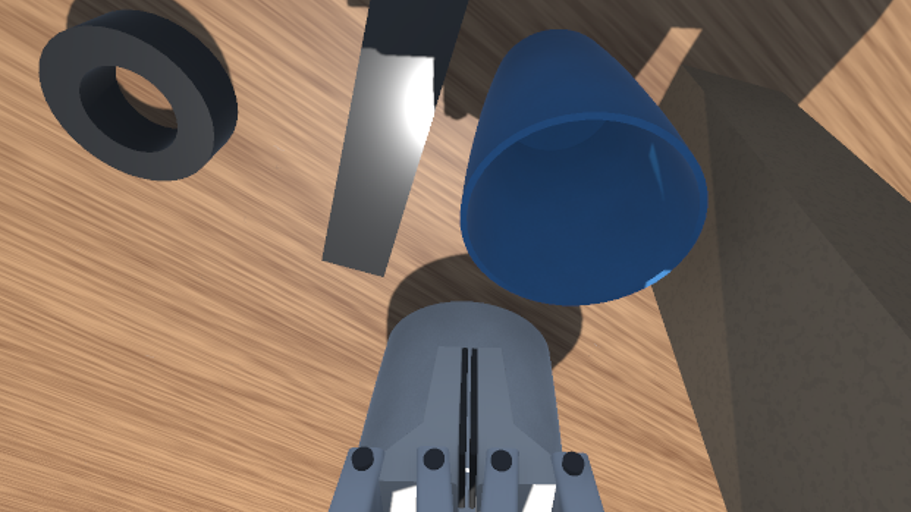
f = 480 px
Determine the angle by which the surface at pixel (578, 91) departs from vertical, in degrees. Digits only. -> 2
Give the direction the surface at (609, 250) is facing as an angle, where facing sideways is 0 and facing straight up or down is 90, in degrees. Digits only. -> 2
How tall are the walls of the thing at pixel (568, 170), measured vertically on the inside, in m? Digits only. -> 0.070
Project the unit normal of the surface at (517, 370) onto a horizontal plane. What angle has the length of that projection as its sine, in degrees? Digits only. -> 88
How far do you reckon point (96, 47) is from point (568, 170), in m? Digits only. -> 0.158
